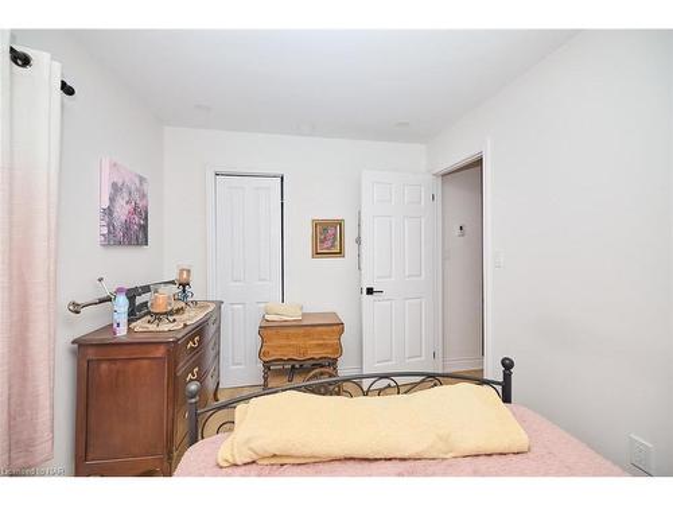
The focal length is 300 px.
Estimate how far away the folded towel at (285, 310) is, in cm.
273.5
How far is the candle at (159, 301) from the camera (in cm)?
177.7
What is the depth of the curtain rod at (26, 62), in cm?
112.2
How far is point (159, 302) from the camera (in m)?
1.784
